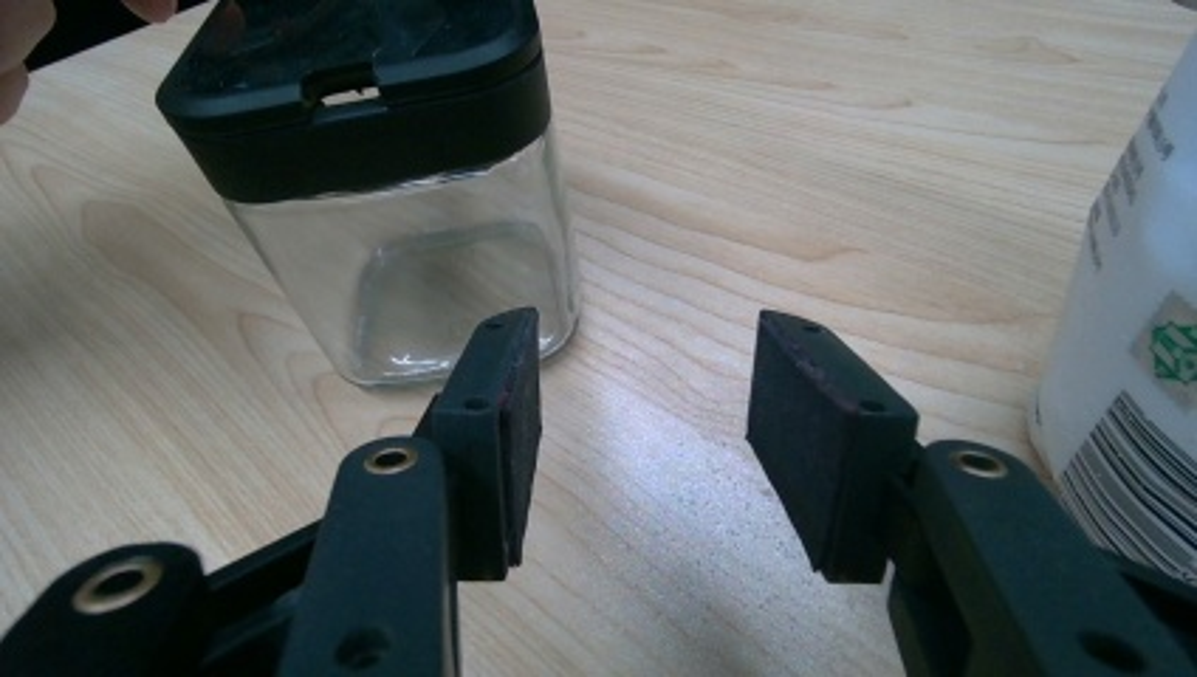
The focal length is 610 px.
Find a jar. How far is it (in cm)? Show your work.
Location: (382, 181)
Endpoints: (228, 206), (555, 156)
Apparent span = sqrt((555 - 228)**2 + (206 - 156)**2) = 331 px
Real span ~ 6.7 cm
Depth = focal length * real span / apparent span = 610 * 6.7 / 331 = 12.3 cm
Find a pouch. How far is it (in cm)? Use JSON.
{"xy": [1144, 325], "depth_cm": 9.1}
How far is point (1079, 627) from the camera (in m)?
0.05
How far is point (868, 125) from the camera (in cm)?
23.4
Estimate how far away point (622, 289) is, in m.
0.19
